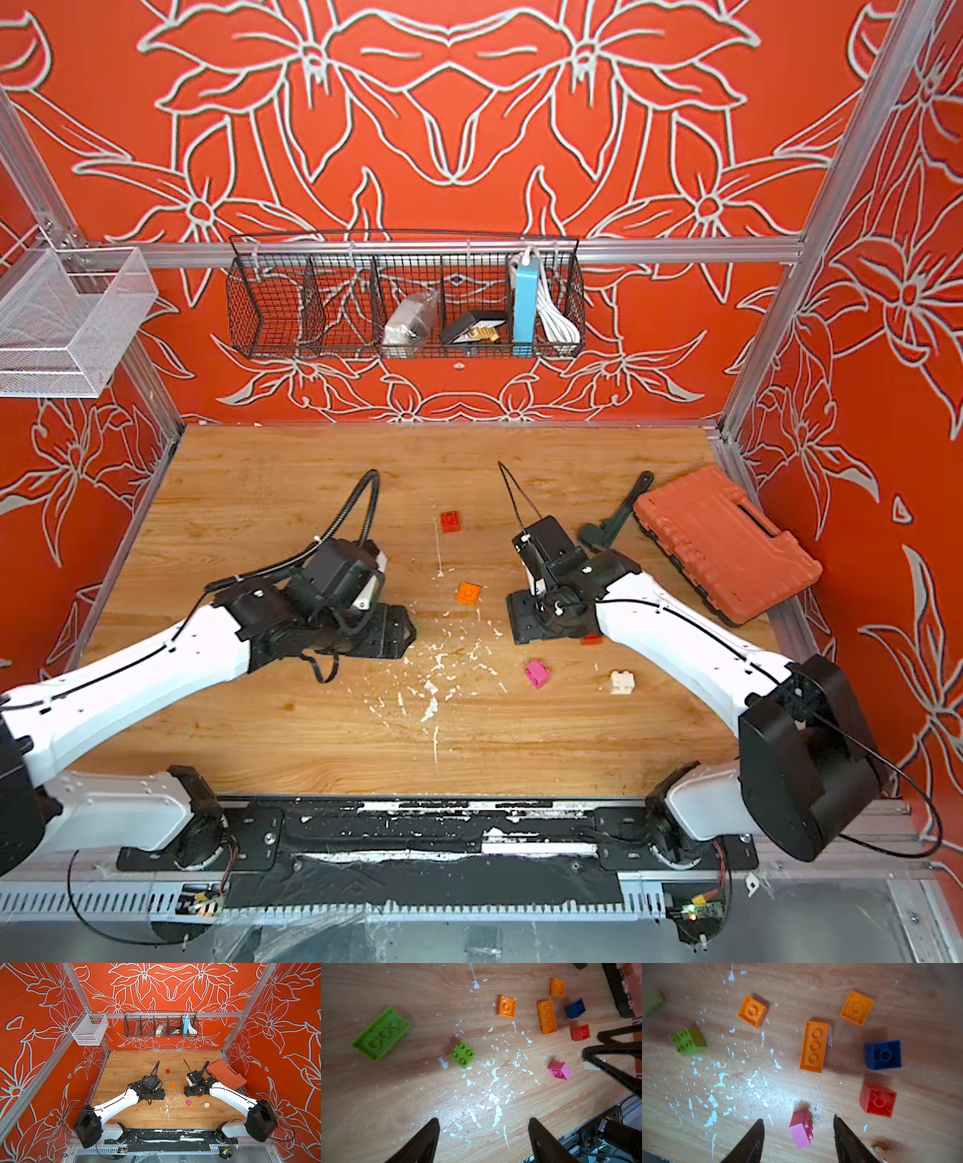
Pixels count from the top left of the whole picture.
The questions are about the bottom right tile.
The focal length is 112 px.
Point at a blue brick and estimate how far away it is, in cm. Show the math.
Pixel: (883, 1054)
Endpoints: (882, 1042), (885, 1069)
Size in the image = sqrt((885 - 882)^2 + (1069 - 1042)^2) = 27 px
Real size ≈ 3.2 cm
Distance = focal length * real size / size in the image = 112 * 3.2 / 27 = 13.3 cm
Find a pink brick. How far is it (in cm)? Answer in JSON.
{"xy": [801, 1129], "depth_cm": 15.2}
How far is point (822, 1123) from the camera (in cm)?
18.0
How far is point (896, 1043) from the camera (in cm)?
13.5
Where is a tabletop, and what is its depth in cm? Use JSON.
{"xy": [798, 984], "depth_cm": 16.4}
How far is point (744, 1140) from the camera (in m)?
0.070
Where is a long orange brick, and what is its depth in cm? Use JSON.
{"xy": [814, 1047], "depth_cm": 15.9}
